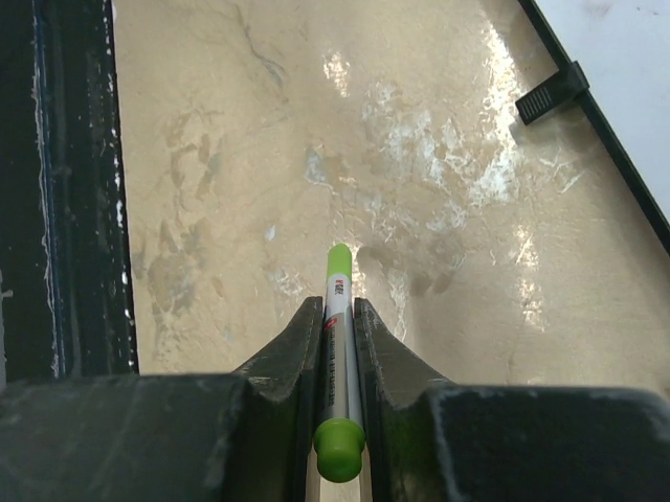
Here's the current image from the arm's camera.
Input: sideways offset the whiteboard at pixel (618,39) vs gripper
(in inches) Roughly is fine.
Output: Roughly 4in right.
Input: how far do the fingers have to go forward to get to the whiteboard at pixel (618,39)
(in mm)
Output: Looks like 92mm.
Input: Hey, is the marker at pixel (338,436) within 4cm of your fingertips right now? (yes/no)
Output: No.
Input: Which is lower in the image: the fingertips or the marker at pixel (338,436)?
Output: In the image, the marker at pixel (338,436) appears lower than the fingertips.
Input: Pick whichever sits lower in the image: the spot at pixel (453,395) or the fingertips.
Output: In the image, the spot at pixel (453,395) appears lower than the fingertips.
